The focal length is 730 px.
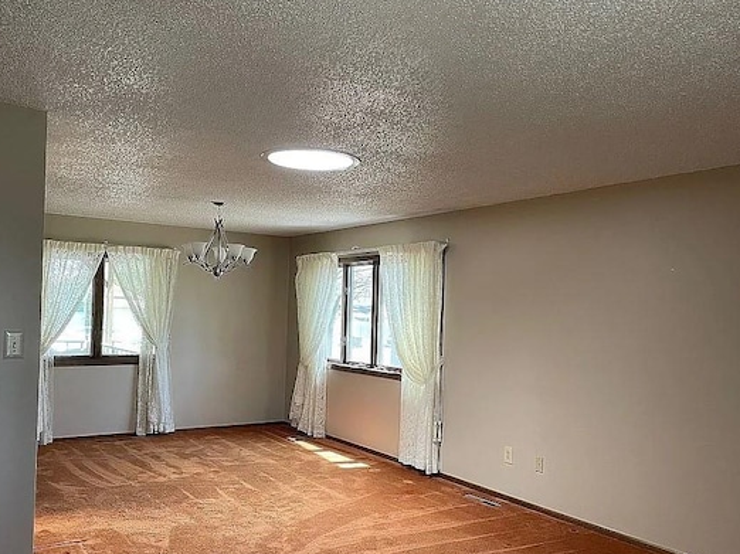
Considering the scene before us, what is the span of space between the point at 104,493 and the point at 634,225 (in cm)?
398

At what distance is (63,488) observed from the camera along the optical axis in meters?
5.20

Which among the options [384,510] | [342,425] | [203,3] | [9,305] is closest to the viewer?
[203,3]

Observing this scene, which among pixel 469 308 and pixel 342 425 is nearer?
pixel 469 308

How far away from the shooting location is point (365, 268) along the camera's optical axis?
7217 millimetres

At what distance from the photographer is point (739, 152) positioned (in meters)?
3.63

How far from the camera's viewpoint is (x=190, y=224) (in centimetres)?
744

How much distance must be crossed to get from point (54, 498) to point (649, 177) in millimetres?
4370

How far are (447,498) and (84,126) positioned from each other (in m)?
3.49

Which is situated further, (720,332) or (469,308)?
(469,308)

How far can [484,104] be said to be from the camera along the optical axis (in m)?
2.93

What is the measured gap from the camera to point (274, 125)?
11.0ft

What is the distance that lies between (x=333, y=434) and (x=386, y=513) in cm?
266

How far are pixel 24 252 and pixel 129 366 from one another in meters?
4.45

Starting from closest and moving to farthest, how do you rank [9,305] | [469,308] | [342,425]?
[9,305] → [469,308] → [342,425]

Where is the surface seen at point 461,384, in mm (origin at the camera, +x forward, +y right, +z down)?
(5794, 724, 854)

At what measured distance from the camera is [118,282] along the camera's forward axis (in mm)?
7268

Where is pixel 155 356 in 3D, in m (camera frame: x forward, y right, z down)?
(7.39, -2.17, 0.80)

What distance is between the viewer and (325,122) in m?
3.27

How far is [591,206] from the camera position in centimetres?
481

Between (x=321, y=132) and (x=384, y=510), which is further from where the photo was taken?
(x=384, y=510)

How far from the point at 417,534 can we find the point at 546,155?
2.33m

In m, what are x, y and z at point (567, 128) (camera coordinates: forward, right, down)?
(3.27, 0.87, -0.66)
